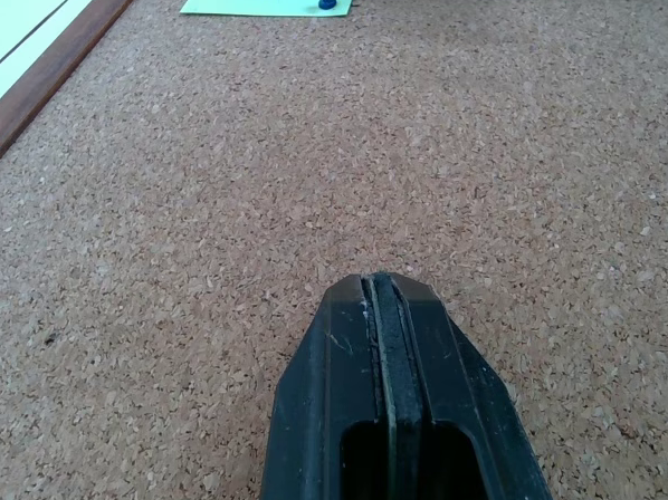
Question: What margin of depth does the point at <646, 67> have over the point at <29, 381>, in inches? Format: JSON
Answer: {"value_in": 1.6}

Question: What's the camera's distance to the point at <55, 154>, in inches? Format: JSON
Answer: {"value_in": 5.7}

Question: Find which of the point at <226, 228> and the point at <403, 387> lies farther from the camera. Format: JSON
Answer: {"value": "point at <226, 228>"}

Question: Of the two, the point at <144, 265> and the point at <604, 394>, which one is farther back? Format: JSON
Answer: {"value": "point at <144, 265>"}

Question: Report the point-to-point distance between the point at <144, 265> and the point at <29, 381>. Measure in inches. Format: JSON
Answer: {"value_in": 1.5}

